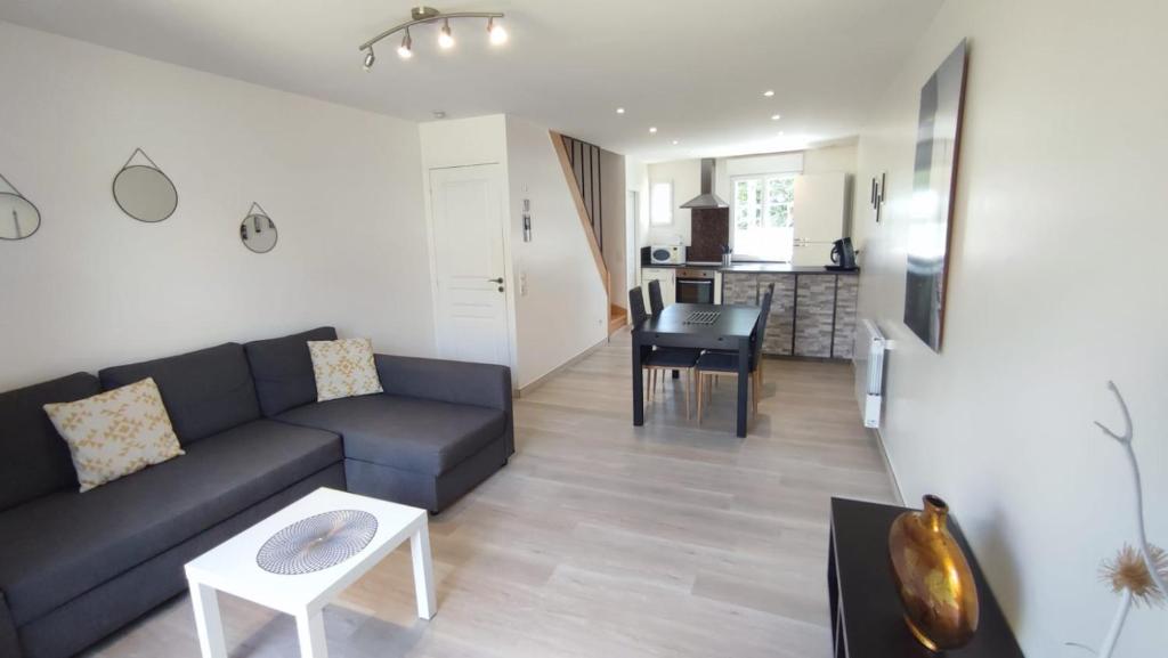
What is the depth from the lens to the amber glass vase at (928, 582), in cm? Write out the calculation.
Edge pixels: (923, 495), (960, 647)
Physical size across the line of sight: about 36.2 cm
Size in pixels = sqrt((960 - 923)^2 + (647 - 495)^2) = 156 px
Focal length: about 530 px
Distance from the camera = focal length * physical size / size in pixels = 530 * 36.2 / 156 = 123.0 cm
